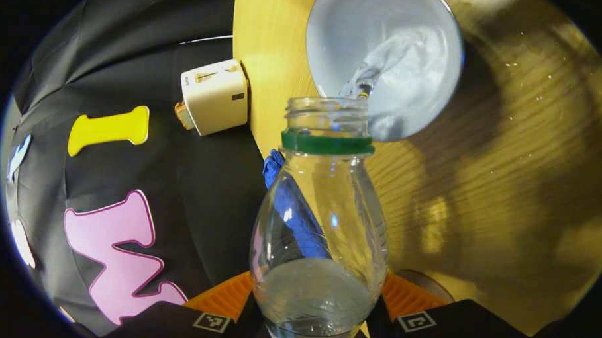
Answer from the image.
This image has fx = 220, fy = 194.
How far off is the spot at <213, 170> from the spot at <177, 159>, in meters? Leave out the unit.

0.107

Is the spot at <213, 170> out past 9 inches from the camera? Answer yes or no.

yes

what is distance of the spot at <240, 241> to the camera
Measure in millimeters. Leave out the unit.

434

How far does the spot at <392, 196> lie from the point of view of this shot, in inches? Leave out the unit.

6.5

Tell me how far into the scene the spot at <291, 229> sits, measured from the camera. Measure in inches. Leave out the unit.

2.9

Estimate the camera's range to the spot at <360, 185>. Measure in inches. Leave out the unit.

2.9

